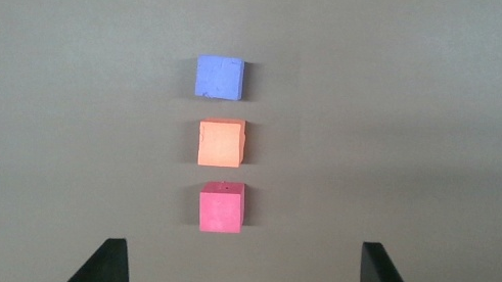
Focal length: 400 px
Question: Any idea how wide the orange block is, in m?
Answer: 0.063

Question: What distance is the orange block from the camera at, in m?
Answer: 0.566

